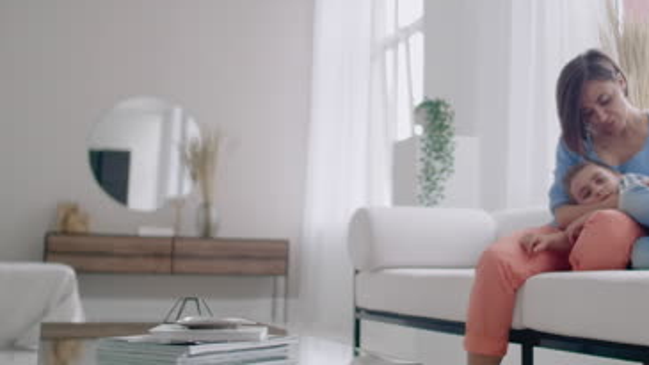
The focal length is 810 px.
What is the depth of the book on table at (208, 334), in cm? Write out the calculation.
Endpoints: (147, 333), (268, 334)
True size ≈ 16.6 cm
Size in pixels = √((268 - 147)² + (334 - 333)²) = 121 px
Depth = focal length · true size / size in pixels = 810 · 16.6 / 121 = 111.1 cm
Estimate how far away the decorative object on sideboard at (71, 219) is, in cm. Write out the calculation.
Endpoints: (56, 218), (90, 218)
True size ≈ 24.9 cm
Size in pixels = 90 - 56 = 34 px
Depth = focal length · true size / size in pixels = 810 · 24.9 / 34 = 593.2 cm
